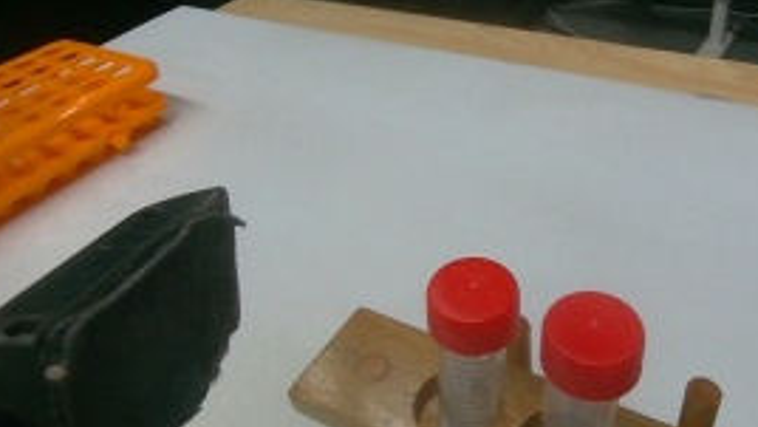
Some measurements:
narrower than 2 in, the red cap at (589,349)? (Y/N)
Y
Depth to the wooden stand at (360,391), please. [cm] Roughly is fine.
It's about 17 cm away.
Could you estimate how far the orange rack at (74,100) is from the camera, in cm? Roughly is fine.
That's 41 cm.
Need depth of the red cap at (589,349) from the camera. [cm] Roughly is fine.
Looks like 12 cm.
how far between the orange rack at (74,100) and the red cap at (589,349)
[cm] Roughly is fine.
They're about 42 cm apart.
